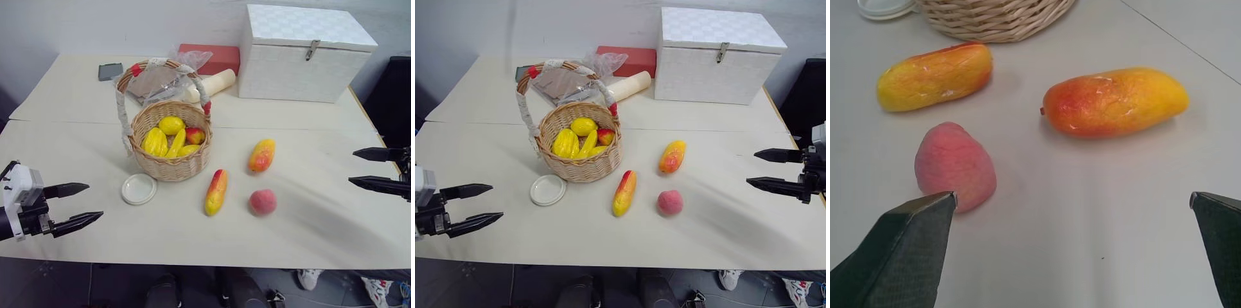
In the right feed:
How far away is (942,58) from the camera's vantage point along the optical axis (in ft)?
1.01

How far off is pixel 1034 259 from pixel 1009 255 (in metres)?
0.02

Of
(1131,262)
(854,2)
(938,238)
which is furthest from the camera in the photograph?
(854,2)

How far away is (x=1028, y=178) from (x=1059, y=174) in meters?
0.03

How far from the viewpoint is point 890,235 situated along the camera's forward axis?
68 millimetres

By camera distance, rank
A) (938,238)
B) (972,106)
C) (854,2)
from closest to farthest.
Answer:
(938,238) < (972,106) < (854,2)

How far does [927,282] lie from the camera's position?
0.08 meters

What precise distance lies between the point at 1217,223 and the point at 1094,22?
0.35m

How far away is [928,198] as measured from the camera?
0.296 ft

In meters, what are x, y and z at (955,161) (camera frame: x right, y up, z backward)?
(-0.055, -0.005, -0.239)

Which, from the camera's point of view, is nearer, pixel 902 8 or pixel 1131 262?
pixel 1131 262

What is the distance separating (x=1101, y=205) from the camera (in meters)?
0.25

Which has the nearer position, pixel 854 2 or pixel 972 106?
pixel 972 106

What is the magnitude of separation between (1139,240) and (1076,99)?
0.372 feet

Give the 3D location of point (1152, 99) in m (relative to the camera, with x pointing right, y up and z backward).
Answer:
(0.088, 0.041, -0.254)

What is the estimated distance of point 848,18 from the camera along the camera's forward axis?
1.527 feet

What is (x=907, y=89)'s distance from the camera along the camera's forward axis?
0.31 metres

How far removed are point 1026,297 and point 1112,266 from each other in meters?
0.06

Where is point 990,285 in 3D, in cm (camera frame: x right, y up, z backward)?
(-3.1, -9.0, -22.9)

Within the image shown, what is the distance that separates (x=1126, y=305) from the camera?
208mm

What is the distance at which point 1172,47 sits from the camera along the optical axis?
0.35 m

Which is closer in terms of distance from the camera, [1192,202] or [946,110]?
[1192,202]

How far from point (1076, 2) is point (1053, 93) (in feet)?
0.64
